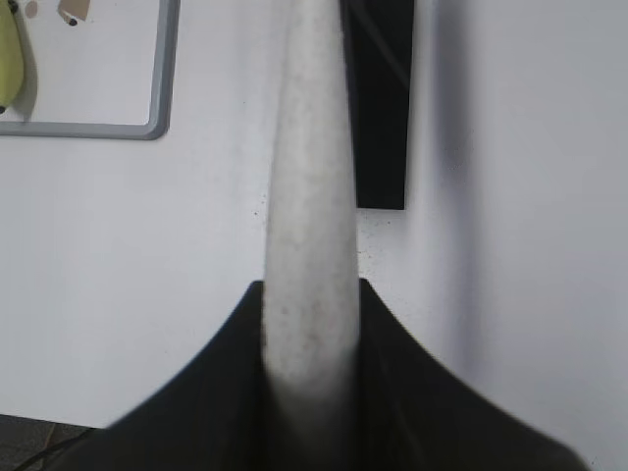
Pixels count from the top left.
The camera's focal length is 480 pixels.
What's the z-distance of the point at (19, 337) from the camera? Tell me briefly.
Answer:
34.7cm.
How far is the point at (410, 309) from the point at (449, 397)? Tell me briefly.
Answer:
Best guess: 24.1cm.
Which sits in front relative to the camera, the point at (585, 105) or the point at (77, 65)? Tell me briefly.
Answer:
The point at (585, 105).
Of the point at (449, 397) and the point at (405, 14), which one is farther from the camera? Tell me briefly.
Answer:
The point at (405, 14).
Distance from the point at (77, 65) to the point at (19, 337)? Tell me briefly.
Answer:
roughly 19.9cm
